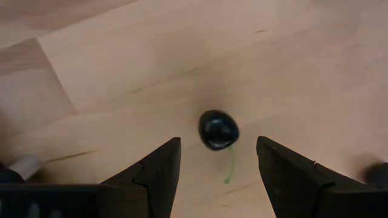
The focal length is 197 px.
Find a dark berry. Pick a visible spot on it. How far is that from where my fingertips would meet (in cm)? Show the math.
Where the fingertips would meet: at (214, 144), depth ≈ 11.0 cm
Dark berry: at (219, 128), depth ≈ 11.5 cm
Ahead = object depth − fingertip depth = 11.5 − 11.0 = 0.5 cm
Right of the fingertips ≈ 0.3 cm
Down from the fingertips ≈ -0.9 cm
Total distance = √(ahead² + right² + down²) = √(0.5² + 0.3² + (-0.9)²) = 1.1 cm
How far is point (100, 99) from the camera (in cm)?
11.9
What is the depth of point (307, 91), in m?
0.136
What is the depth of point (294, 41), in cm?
12.5
